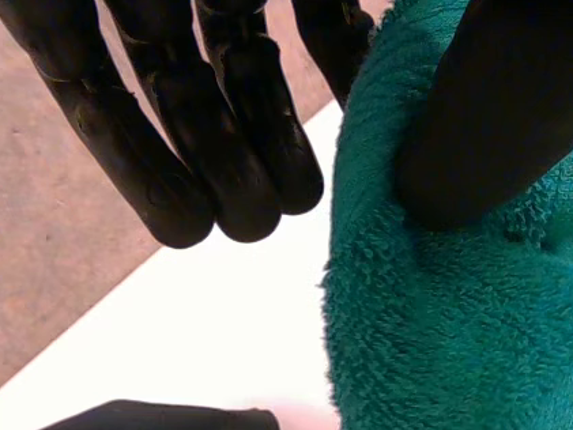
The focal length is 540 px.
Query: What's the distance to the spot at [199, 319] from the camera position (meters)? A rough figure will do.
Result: 0.53 meters
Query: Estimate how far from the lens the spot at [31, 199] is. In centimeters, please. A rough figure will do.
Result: 60 centimeters
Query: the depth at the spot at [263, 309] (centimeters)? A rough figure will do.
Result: 49 centimeters
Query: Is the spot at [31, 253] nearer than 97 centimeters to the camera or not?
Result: Yes
